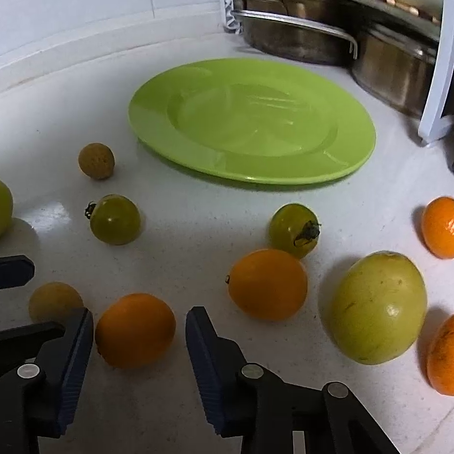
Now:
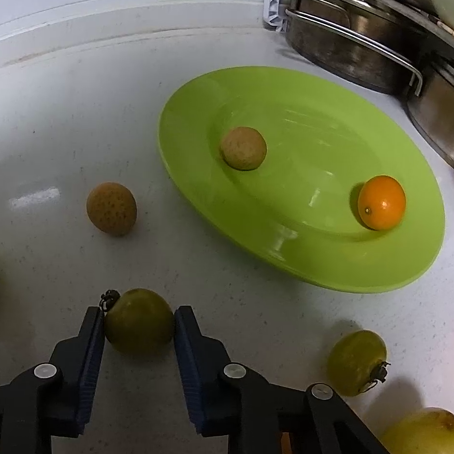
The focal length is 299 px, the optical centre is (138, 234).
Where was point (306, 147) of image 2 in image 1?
[248, 109]
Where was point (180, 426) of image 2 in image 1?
[153, 292]
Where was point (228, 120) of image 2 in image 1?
[184, 100]
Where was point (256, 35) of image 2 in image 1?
[216, 39]
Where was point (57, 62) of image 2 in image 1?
[51, 81]
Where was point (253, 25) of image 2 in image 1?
[214, 31]
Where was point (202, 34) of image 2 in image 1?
[170, 45]
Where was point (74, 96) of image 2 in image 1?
[67, 103]
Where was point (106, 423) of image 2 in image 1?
[96, 298]
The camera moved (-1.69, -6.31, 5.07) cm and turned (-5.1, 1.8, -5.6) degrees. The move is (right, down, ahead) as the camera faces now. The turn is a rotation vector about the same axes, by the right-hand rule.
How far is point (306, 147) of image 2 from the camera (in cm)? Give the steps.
Same point in image 1: (248, 109)
Lens distortion: too large to triangulate
Estimated depth: about 18.5 cm
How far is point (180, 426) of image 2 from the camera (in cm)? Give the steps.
Same point in image 1: (153, 292)
Lens distortion: too large to triangulate
Estimated depth: about 10.5 cm
